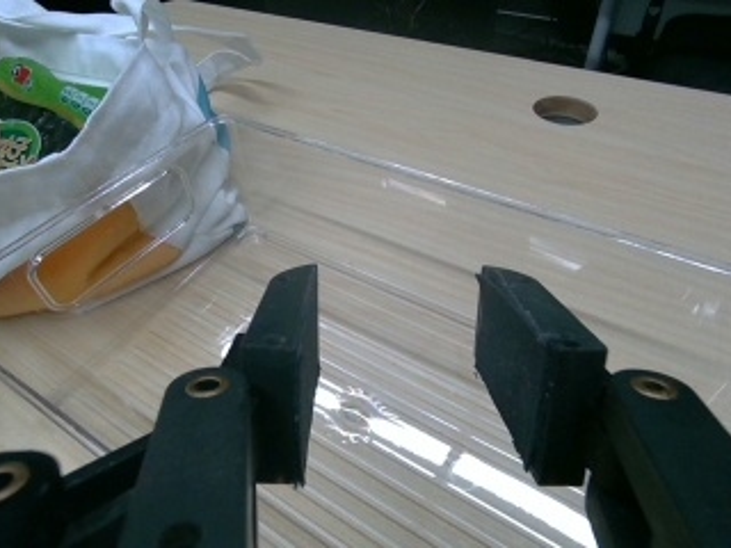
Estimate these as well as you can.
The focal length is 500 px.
Is point (x=170, y=261) farther from the camera than point (x=533, y=375), or is it the other way around? Answer: point (x=170, y=261)
Which of point (x=124, y=489) and point (x=382, y=471) is the camera farther from? Answer: point (x=382, y=471)
How far away from the viewer does point (x=606, y=464) sit (inches)? Roughly is fine. Just the number. Answer: 3
the depth at point (x=432, y=357) (inches)? Roughly is fine. Just the number. Answer: 9
Check whether the distance from the camera to point (x=421, y=398) is below 4 in. Answer: no
how far is point (x=432, y=357) from point (x=124, y=489) in real life
Use inches. Roughly is fine. Just the number. Answer: 7
